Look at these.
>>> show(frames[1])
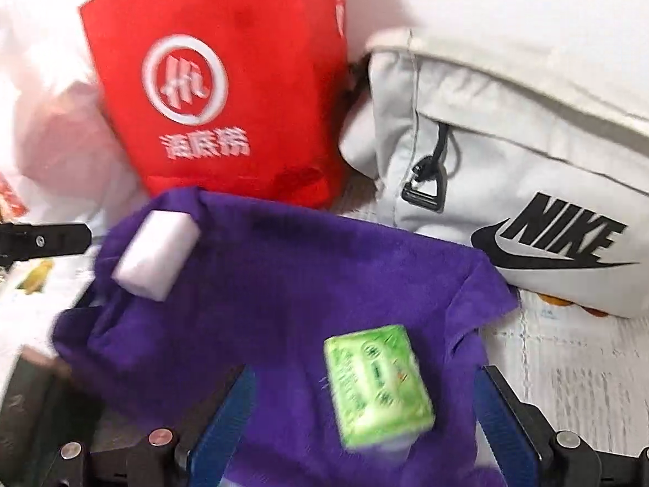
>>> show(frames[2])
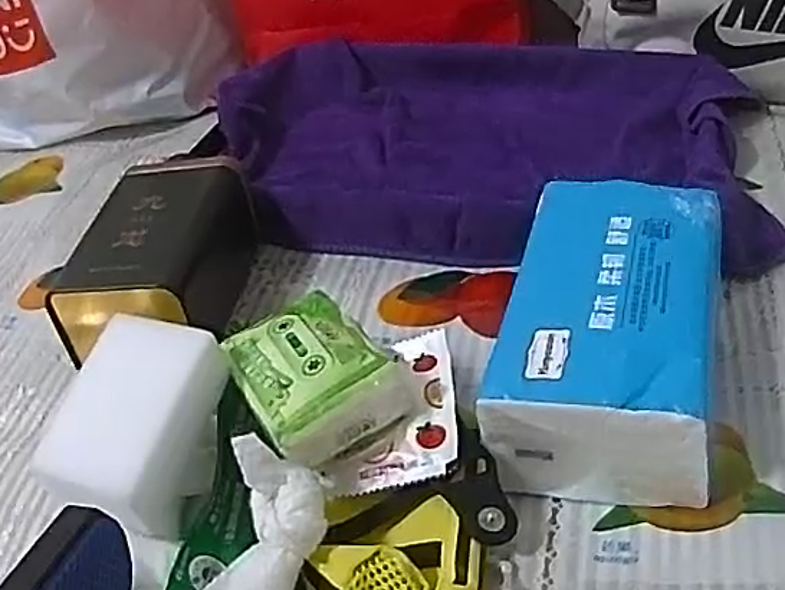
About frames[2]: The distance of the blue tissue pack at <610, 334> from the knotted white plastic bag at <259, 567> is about 0.161 meters.
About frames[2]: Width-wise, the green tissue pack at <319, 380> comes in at 0.056 meters.
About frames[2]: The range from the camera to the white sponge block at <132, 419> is 0.307 meters.
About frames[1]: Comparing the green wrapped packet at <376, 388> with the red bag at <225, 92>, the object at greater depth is the red bag.
